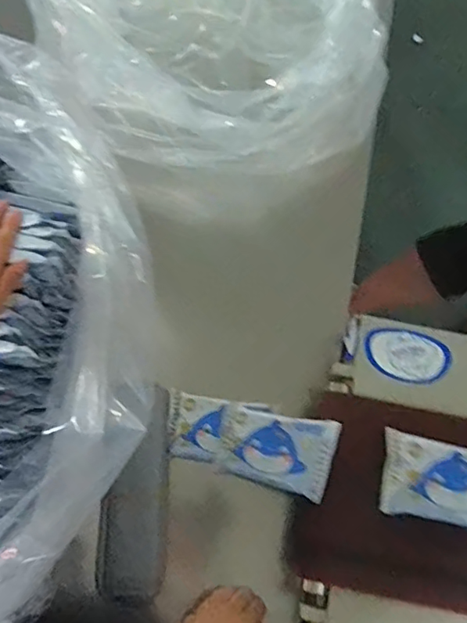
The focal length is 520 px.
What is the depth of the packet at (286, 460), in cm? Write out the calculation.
Opposite edges: (220, 434), (332, 463)
Physical span ~ 13.2 cm
Span in pixels = sqrt((332 - 220)**2 + (463 - 434)**2) = 116 px
Depth = focal length * physical span / span in pixels = 520 * 13.2 / 116 = 59.2 cm
